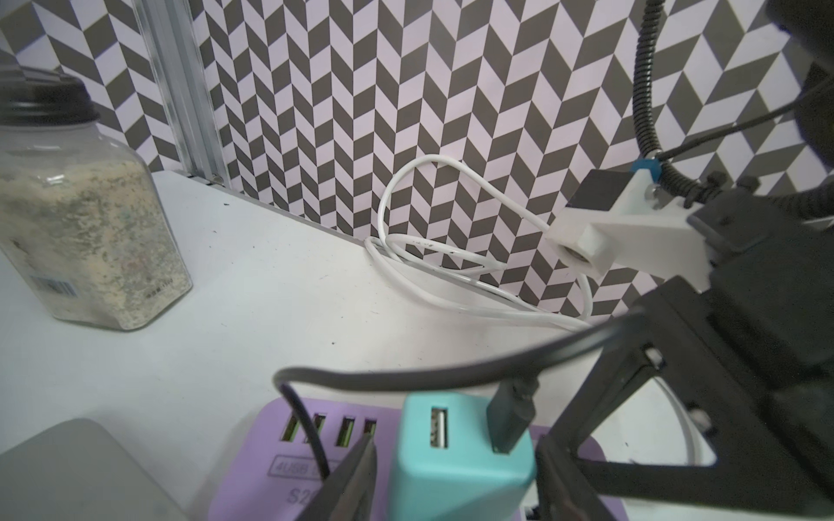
### Please say distance from gripper finger tip until the teal charger at (460, 460). Reply in plain English.
That's about 0.017 metres.

